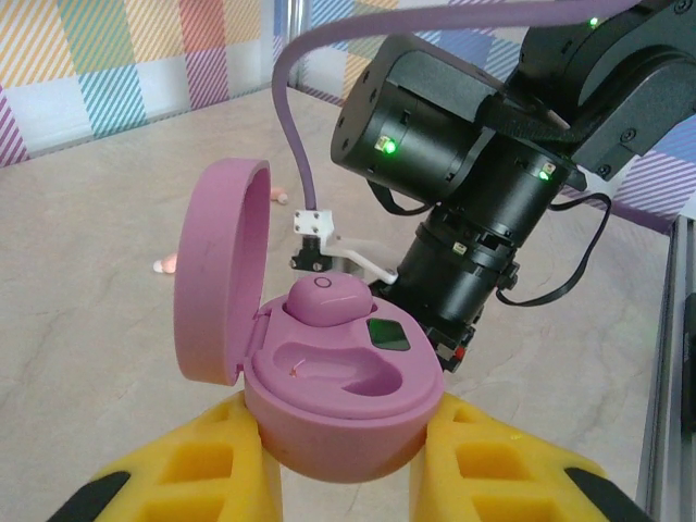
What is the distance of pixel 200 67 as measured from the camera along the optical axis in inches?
27.82

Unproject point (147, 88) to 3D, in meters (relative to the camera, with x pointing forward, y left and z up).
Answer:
(0.642, 0.295, 0.263)

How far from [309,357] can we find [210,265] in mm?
34

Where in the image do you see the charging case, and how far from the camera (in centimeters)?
(359,446), 6.9 centimeters

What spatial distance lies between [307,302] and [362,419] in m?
0.035

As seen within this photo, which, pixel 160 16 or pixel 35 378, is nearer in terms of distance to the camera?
pixel 35 378

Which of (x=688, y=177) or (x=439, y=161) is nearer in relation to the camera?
(x=439, y=161)

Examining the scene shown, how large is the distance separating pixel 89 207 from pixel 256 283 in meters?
0.449

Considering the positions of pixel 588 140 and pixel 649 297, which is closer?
pixel 588 140

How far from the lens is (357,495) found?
276 mm

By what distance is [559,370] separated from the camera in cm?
37.6

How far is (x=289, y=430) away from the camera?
69 millimetres

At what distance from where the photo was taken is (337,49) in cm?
82.1

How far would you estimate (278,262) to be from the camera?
17.25 inches

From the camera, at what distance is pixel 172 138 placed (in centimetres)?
61.8

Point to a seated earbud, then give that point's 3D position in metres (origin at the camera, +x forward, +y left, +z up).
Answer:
[325,300], at (0.097, 0.004, -0.009)

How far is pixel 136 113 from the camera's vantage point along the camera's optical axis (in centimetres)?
64.3

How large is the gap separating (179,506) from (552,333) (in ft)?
1.387

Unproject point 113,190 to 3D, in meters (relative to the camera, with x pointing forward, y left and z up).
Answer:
(0.500, 0.269, 0.085)
